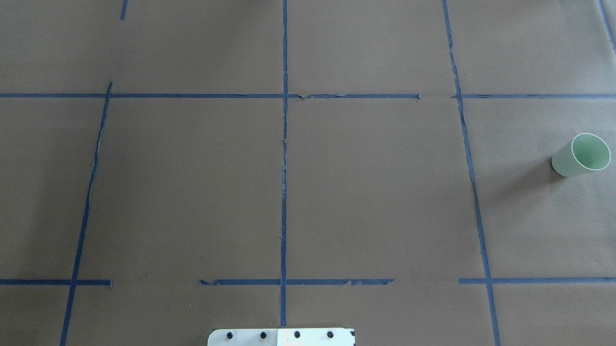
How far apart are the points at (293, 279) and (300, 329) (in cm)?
9.0
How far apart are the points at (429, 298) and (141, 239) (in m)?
0.578
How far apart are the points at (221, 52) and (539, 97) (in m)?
0.752
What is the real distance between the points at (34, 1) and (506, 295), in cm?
126.8
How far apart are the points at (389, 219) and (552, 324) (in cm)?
35.1
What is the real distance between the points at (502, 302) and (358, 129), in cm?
43.9
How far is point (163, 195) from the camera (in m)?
0.818
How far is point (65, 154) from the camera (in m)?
0.848
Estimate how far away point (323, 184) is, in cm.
82.8
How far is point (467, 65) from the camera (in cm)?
93.3
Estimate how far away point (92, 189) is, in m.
0.819
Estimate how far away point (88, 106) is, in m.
0.891
